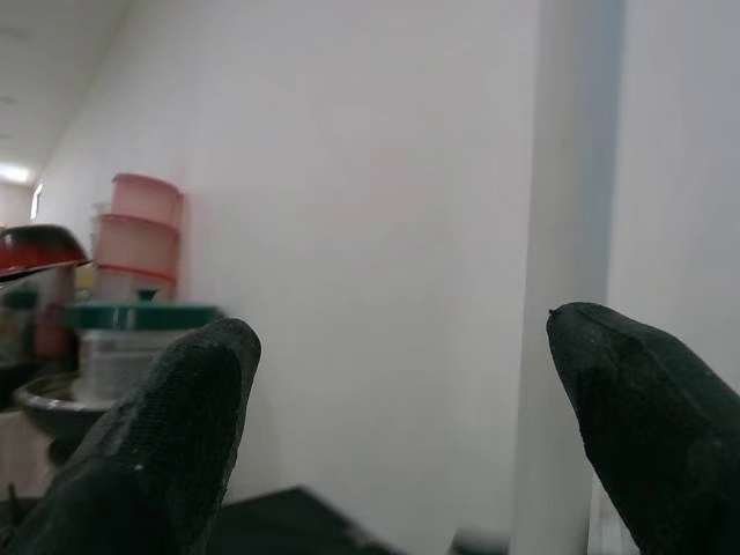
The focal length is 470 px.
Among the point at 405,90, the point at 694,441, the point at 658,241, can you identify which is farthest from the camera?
the point at 405,90

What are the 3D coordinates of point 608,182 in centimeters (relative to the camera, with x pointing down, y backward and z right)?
(-10.3, -50.0, 24.5)

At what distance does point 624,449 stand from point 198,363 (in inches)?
2.66

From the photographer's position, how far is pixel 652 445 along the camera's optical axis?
0.219ft

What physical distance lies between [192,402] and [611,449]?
6.5cm

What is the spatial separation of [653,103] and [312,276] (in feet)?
1.98

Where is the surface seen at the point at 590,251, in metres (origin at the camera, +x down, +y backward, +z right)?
(-0.030, -0.506, 0.229)

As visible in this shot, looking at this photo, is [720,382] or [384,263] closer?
[720,382]

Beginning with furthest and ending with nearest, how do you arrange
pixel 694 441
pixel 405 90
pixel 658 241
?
1. pixel 405 90
2. pixel 658 241
3. pixel 694 441

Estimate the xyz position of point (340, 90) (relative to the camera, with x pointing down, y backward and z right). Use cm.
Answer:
(-34.9, -87.2, -6.7)

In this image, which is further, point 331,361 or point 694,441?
point 331,361

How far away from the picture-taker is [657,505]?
6.6 cm

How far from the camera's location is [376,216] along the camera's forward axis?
2.570ft

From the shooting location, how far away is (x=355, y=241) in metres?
0.81

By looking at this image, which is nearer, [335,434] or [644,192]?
[644,192]

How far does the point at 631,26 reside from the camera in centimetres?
49.9

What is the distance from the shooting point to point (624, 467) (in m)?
0.07

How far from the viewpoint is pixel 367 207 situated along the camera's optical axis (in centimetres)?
80.0

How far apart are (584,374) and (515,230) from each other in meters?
0.51

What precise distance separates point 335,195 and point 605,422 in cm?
80.7

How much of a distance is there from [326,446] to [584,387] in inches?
31.83

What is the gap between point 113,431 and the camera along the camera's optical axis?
0.06m

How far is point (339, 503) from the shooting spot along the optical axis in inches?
31.68
